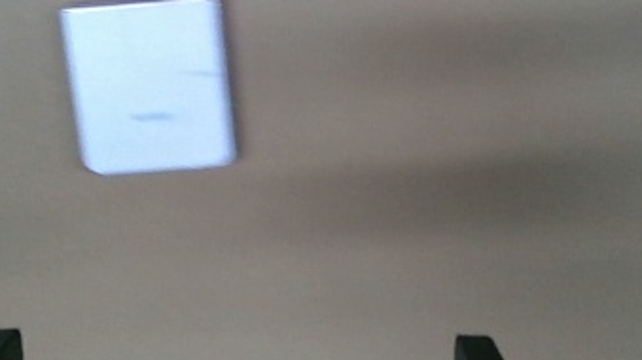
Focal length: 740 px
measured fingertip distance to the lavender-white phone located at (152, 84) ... 22 centimetres
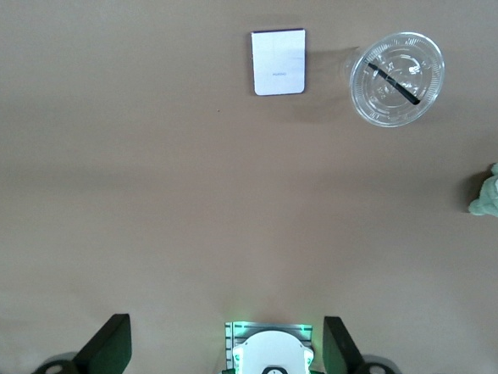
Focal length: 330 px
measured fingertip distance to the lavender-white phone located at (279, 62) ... 41 centimetres
